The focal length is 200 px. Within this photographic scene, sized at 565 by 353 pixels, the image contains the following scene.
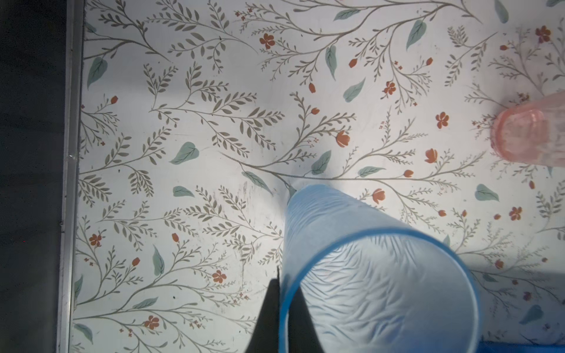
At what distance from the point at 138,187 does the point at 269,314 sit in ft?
0.698

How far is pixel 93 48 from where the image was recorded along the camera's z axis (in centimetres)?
20.4

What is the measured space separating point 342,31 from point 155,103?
21.3 cm

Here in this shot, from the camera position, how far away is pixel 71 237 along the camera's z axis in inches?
8.69

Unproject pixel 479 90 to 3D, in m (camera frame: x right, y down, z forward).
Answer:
(0.225, -0.092, 0.226)

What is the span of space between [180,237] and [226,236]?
0.165 feet

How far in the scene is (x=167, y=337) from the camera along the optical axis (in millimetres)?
227

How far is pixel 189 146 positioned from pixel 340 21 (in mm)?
207

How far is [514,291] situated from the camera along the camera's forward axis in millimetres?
245

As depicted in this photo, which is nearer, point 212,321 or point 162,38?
point 162,38

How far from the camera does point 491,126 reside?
0.230m

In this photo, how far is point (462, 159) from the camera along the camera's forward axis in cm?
23.1

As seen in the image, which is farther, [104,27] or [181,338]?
[181,338]

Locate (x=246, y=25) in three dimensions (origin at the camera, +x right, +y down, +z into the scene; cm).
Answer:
(-3.9, -14.9, 21.0)

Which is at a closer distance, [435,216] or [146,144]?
[146,144]

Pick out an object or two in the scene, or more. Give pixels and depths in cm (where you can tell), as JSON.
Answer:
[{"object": "aluminium rail", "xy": [68, 183], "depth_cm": 22.9}, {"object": "pink tumbler", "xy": [529, 134]}, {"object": "translucent blue tumbler", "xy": [366, 275]}]

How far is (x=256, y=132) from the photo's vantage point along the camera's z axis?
218mm

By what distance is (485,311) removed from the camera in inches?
9.62
